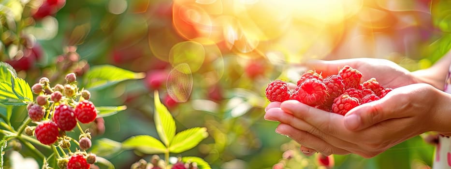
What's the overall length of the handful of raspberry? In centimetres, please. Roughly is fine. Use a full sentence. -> Based on the photo, the length of the handful of raspberry is estimated at 12 centimetres.
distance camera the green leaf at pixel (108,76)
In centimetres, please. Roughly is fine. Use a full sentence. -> From the lens, the green leaf at pixel (108,76) is about 67 centimetres away.
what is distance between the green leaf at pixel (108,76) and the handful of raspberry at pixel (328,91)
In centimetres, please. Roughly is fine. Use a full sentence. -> The 3D distance between the green leaf at pixel (108,76) and the handful of raspberry at pixel (328,91) comes to 21 centimetres.
